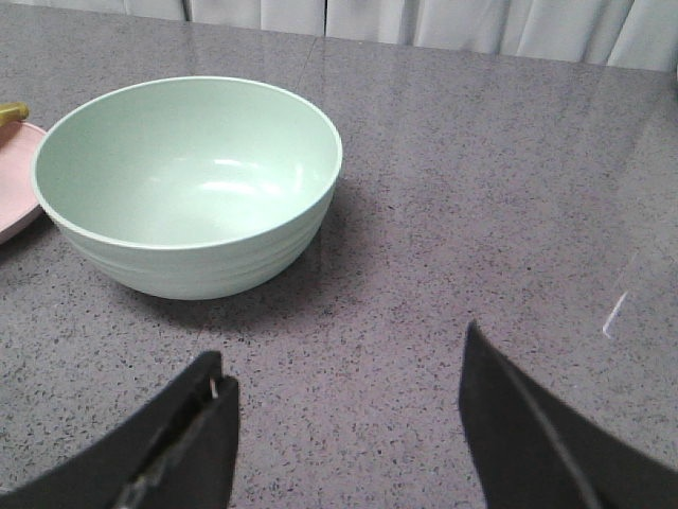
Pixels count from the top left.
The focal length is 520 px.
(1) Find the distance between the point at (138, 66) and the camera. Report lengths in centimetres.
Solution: 63 centimetres.
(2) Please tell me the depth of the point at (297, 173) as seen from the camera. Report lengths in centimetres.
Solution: 43 centimetres.
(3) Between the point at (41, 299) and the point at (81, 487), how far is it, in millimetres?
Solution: 349 millimetres.
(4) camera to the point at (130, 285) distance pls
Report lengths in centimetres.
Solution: 32 centimetres.
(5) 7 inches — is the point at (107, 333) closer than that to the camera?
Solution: No.
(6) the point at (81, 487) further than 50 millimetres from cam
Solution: Yes.
